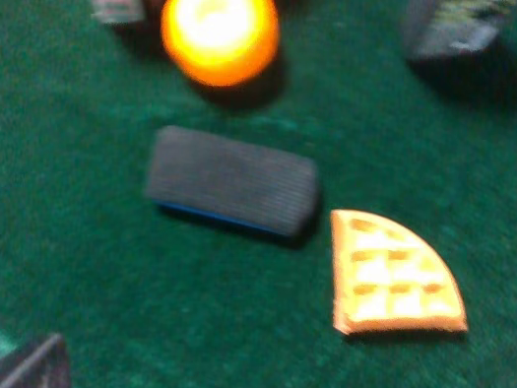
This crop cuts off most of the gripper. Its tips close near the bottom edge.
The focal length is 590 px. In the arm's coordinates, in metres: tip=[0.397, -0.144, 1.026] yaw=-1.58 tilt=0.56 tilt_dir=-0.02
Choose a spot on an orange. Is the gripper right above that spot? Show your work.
Orange: at (220, 26)
Going straight down, the gripper lands at: (281, 338)
Offset right in the image: about -0.039 m
Offset up in the image: about 0.208 m
Image right, in the arm's axes = (cos(yaw), sin(yaw)) = (cos(-1.58), sin(-1.58)) = (-0.009, -1.000)
Image up, in the arm's axes = (-sin(yaw), cos(yaw)) = (1.000, -0.009)
Move = offset right * image right + offset up * image up = -0.039 * (-0.009, -1.000) + 0.208 * (1.000, -0.009) = (0.208, 0.037) m
New position = tip + move = (0.397, -0.144) + (0.208, 0.037) = (0.605, -0.107) m
Distance to move = sqrt(0.208^2 + 0.037^2) = 0.211 m
Lined up (within 0.02 m)? 0.211 >= 0.02, so no
